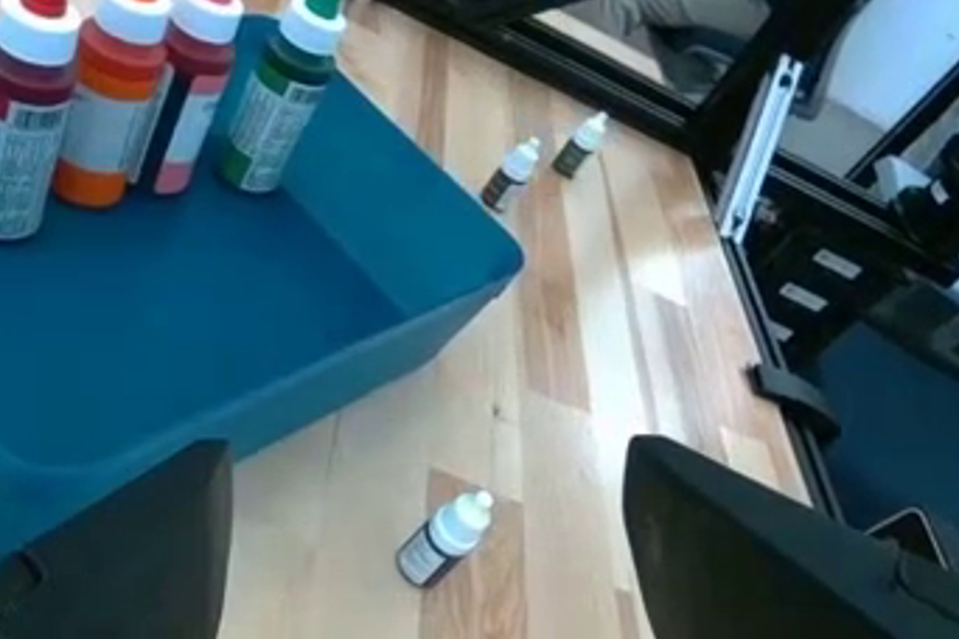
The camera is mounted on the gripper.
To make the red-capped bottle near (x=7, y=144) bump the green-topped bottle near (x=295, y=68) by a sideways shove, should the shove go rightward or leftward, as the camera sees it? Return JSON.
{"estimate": "rightward"}
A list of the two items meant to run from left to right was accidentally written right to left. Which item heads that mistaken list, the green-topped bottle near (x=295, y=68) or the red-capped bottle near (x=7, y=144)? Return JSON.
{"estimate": "the green-topped bottle"}
